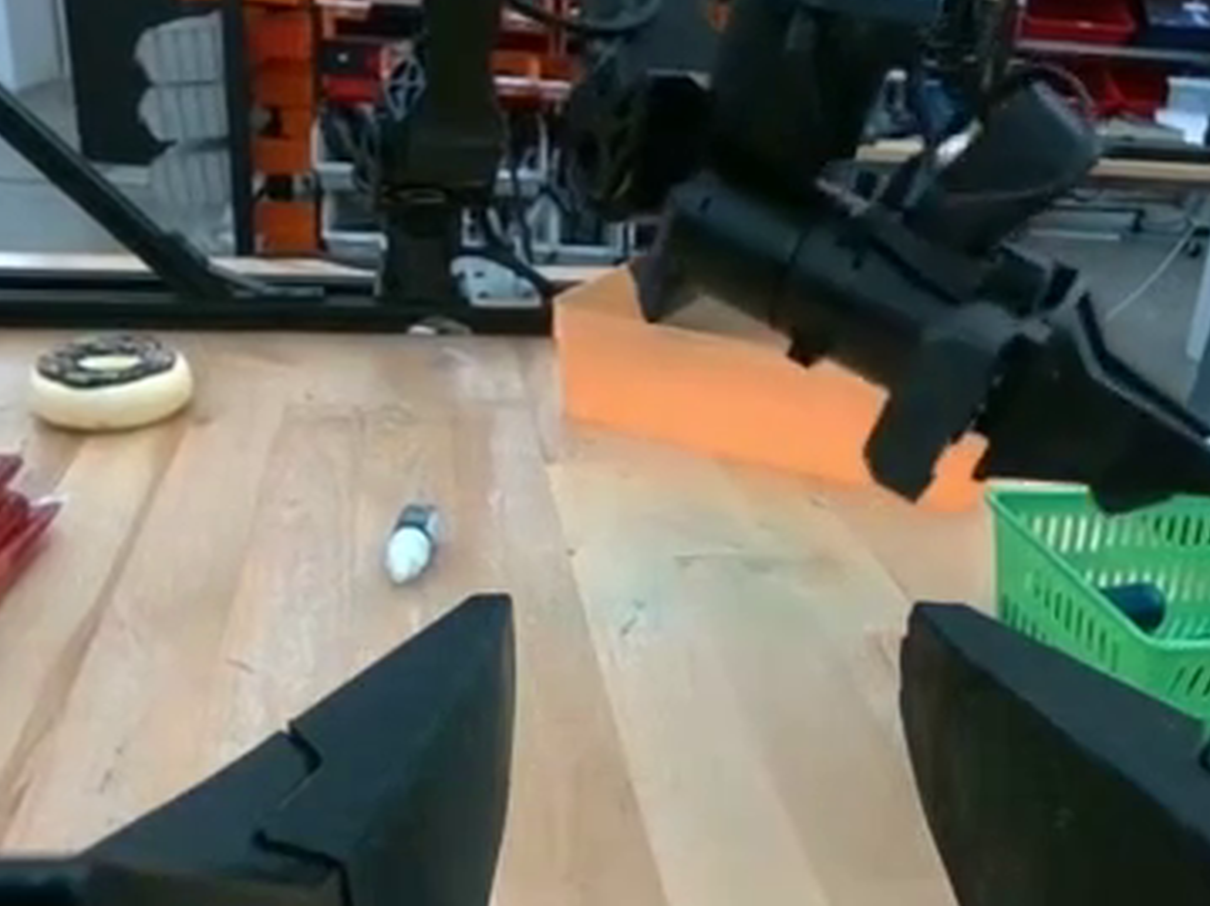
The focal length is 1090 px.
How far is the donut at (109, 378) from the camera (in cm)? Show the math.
Physical size ≈ 8.1 cm
Edge pixels: (32, 382), (190, 382)
Apparent size = 190 - 32 = 158 px
Depth = focal length × physical size / apparent size = 1090 × 8.1 / 158 = 55.9 cm
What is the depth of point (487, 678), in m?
0.088
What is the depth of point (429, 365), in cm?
71.2
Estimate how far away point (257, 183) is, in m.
2.724
